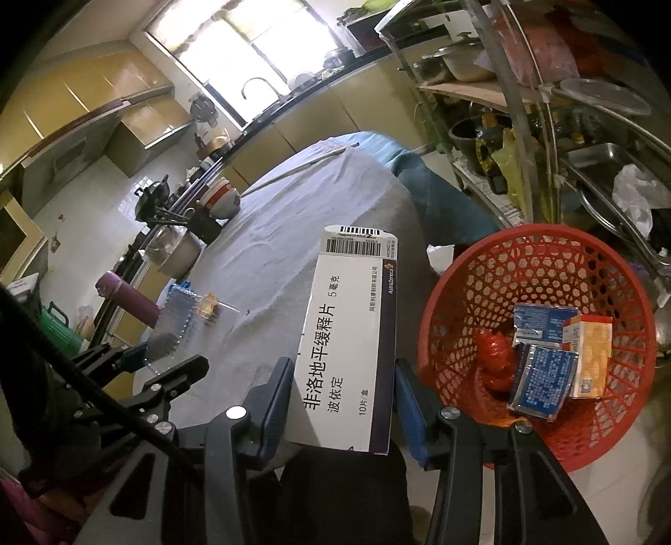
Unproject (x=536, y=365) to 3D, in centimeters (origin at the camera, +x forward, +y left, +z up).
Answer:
(19.1, -19.1, -6.7)

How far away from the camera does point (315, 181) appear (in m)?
0.470

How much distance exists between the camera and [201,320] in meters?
0.414

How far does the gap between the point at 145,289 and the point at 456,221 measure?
3.401ft

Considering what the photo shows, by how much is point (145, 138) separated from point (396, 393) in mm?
2042

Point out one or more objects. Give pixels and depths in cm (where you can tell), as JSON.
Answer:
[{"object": "tray", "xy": [176, 319], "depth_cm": 16.0}, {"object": "red mesh basket", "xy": [461, 294]}, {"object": "white medicine box", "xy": [348, 319], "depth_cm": 12.6}]

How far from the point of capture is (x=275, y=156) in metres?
1.510

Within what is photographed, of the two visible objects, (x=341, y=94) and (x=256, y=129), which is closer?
(x=341, y=94)

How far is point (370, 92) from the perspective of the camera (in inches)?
46.60

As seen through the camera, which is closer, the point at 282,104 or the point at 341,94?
the point at 341,94

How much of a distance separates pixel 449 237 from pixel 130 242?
5.800 ft

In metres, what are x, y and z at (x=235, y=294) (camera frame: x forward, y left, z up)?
(0.381, 0.162, 0.002)

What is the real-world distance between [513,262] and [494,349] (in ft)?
0.335

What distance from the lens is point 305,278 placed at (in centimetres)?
28.6

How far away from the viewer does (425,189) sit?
0.320 meters

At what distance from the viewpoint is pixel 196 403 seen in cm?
28.5

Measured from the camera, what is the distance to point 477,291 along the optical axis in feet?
0.875

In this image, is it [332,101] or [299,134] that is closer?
[332,101]
